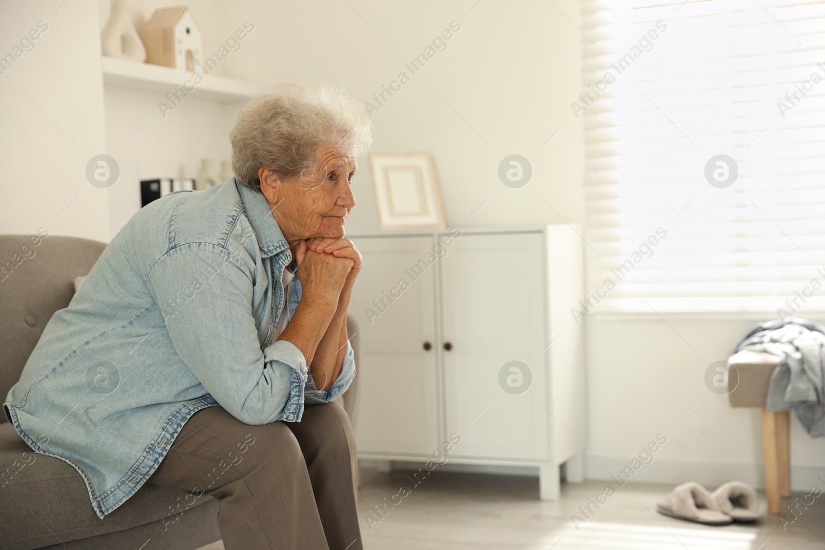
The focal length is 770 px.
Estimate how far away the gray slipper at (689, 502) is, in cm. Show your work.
Opposite edges: (657, 504), (732, 520)
True span across the line of sight ~ 25.9 cm
Span in the image = sqrt((732 - 657)**2 + (520 - 504)**2) = 77 px
Distance = focal length * true span / span in the image = 770 * 25.9 / 77 = 259.0 cm
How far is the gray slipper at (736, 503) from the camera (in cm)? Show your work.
Opposite edges: (712, 497), (757, 497)
True span across the line of sight ~ 15.5 cm
Span in the image = 757 - 712 = 45 px
Distance = focal length * true span / span in the image = 770 * 15.5 / 45 = 265.2 cm
